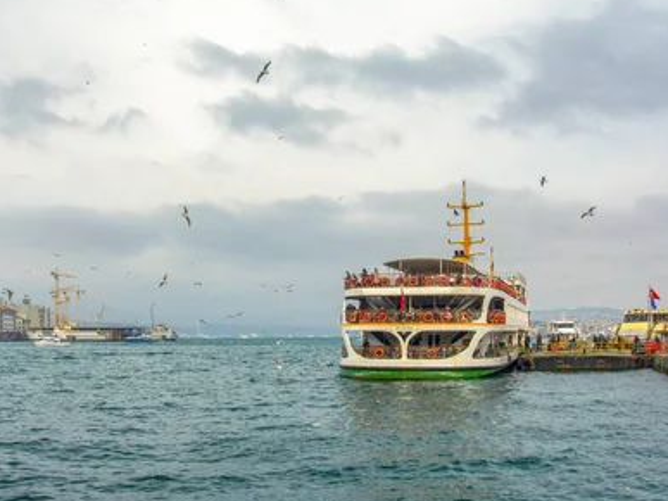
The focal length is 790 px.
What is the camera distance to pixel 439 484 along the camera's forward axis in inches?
634

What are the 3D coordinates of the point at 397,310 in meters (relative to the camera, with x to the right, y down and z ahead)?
(3.39, 3.13, 41.64)

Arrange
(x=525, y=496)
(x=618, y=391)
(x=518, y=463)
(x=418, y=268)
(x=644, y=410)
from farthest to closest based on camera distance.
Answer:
(x=418, y=268), (x=618, y=391), (x=644, y=410), (x=518, y=463), (x=525, y=496)

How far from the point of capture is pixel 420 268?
44333 mm

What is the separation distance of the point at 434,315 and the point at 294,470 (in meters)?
23.1

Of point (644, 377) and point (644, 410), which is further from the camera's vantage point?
point (644, 377)

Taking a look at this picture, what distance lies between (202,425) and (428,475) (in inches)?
430

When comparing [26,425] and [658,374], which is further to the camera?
[658,374]

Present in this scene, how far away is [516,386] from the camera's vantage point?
129 feet

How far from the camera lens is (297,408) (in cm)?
3055

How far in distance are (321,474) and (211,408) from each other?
1493 centimetres

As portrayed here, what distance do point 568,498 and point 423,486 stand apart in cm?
287

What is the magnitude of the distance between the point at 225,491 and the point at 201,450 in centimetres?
548

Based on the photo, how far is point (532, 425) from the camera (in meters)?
24.6

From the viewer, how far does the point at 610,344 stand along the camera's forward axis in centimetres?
6103

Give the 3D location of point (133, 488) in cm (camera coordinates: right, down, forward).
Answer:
(-398, 473, 1617)

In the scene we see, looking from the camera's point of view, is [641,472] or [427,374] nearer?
[641,472]

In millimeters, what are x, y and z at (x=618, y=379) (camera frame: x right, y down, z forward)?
(16884, 7620, 46233)

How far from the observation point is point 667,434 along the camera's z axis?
74.2ft

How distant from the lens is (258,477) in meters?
17.0

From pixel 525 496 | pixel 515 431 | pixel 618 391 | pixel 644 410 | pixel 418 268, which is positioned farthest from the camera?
pixel 418 268

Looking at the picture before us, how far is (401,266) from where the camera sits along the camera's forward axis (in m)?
43.5

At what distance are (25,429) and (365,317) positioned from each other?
19.0 metres
